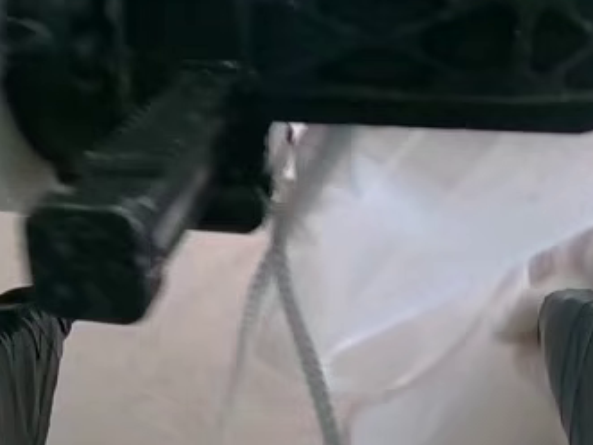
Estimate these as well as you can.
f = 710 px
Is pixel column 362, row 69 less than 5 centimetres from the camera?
No.
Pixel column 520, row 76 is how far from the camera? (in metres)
Approx. 0.091 metres.
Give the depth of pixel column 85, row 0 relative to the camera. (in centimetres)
Approx. 9.0 centimetres.
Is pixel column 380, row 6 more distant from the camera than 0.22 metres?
No.
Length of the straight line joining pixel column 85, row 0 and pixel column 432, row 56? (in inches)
Approx. 1.8 inches.
